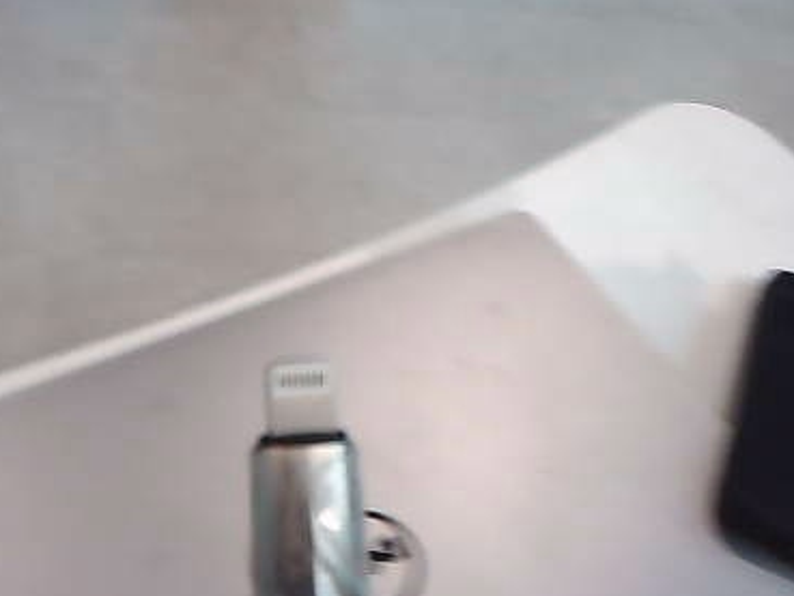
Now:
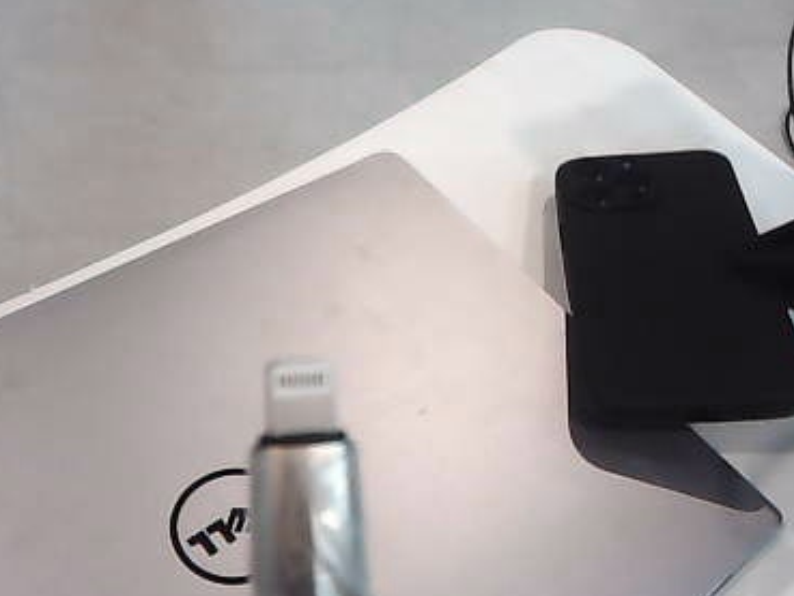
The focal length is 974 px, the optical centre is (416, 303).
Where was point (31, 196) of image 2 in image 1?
[126, 213]
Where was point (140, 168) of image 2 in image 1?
[232, 195]
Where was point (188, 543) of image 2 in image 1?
hidden
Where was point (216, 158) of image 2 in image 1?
[305, 191]
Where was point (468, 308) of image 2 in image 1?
[596, 375]
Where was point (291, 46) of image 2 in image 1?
[387, 88]
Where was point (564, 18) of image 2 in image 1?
[658, 82]
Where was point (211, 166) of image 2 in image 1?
[300, 199]
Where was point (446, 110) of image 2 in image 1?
[575, 174]
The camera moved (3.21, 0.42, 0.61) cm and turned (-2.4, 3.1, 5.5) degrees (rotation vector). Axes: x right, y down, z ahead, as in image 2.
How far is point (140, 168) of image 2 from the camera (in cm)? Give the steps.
In image 1: (232, 195)
Lens distortion: small
Without the rotation = (232, 195) rotated by (2.4, -3.1, -5.5) degrees = (164, 173)
Parallax in x = 164 - 140 = 24 px
Pixels from centre = 164 - 416 = -252 px
Depth = (focal length * move right - pixels from centre * move ahead) / parallax = (974 * 3.21 - (-252) * 0.61) / 24 = (3126.54 - (-153.72)) / 24 = 3280.26 / 24 = 136.7 cm
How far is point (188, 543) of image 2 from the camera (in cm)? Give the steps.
In image 1: hidden, so can't triangulate
Depth ~ 30.7 cm
